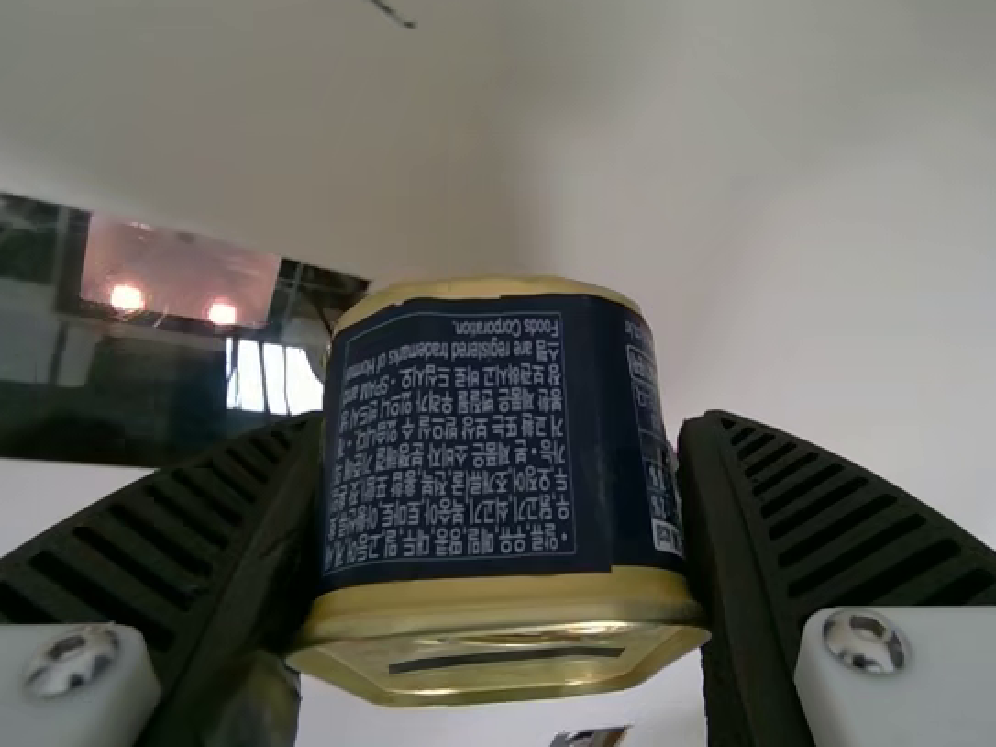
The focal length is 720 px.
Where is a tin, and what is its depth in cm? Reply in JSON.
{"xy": [483, 445], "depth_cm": 9.5}
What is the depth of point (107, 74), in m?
0.123
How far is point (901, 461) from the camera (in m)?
0.281
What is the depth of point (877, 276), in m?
0.220
